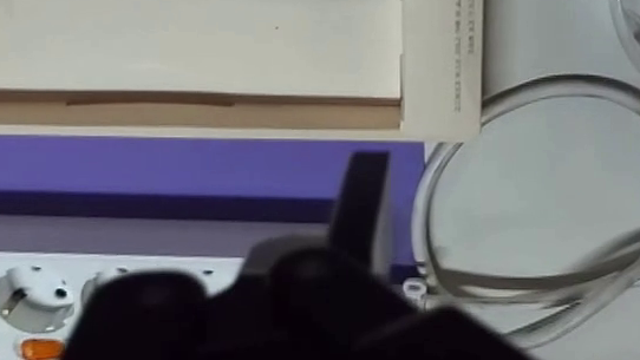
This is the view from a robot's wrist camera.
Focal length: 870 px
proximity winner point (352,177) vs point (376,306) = point (376,306)
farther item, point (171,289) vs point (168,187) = point (168,187)
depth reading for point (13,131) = 427 mm
